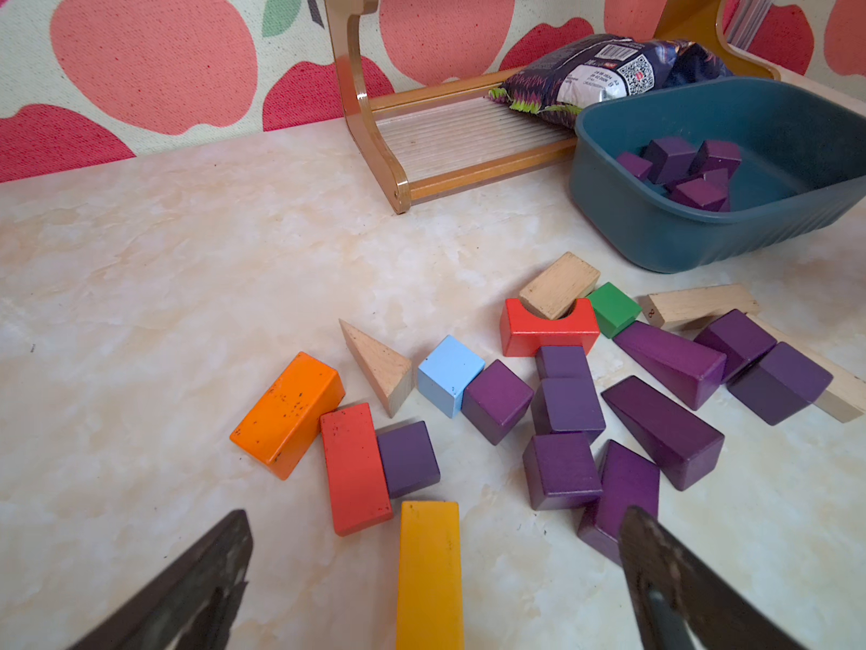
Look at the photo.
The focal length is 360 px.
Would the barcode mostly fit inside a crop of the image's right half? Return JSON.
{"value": "yes"}

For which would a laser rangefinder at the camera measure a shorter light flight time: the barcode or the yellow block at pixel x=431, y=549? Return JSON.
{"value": "the yellow block"}

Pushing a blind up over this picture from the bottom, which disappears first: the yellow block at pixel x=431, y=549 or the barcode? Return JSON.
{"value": "the yellow block"}

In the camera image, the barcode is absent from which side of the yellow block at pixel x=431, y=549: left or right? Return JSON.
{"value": "left"}

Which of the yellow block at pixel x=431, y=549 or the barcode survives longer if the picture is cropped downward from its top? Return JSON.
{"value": "the yellow block"}

